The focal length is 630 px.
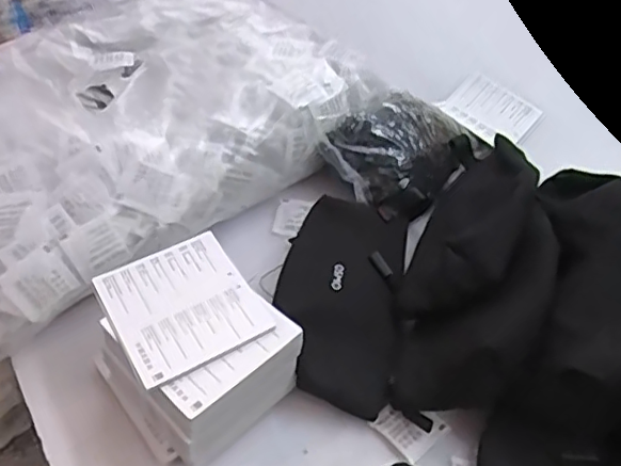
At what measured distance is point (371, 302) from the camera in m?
0.480

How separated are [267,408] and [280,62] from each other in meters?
0.321

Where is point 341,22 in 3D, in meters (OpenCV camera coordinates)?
(0.046, -0.304, 0.916)

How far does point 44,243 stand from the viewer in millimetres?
460

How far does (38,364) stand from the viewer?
1.530 ft

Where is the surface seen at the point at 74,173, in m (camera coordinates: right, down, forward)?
(-0.180, -0.046, 0.483)

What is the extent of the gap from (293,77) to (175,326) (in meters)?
0.278

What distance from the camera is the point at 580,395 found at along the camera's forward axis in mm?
380

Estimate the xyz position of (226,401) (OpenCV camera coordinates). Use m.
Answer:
(-0.051, 0.103, 0.386)

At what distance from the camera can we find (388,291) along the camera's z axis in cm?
49.2

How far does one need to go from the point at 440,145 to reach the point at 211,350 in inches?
11.83

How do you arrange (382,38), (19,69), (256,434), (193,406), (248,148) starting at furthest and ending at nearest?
(382,38) > (19,69) > (248,148) > (256,434) > (193,406)

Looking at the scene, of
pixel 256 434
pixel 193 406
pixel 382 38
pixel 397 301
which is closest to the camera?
pixel 193 406

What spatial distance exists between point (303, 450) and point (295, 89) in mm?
316

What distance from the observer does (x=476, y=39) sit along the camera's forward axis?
0.959 metres

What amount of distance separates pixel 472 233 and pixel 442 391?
0.116 meters

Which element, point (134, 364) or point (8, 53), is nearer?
point (134, 364)

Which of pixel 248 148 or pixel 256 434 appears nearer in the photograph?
pixel 256 434

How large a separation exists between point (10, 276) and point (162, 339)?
136 millimetres

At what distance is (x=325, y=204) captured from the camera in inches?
21.11

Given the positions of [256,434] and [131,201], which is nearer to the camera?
[256,434]

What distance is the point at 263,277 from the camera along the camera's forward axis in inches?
20.91

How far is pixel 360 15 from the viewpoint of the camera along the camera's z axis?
0.919 m
